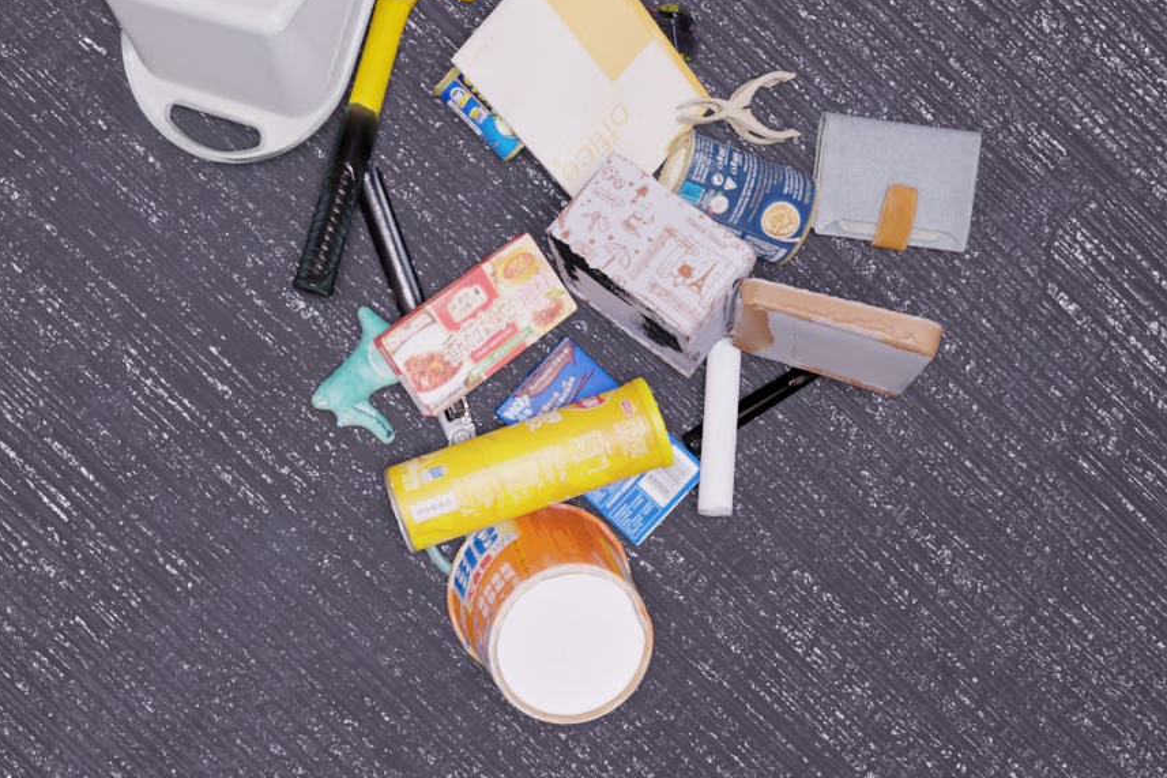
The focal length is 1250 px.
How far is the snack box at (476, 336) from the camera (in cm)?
98.7
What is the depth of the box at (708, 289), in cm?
90.9
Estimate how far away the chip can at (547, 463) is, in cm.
95.7
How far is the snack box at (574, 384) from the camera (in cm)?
100.8
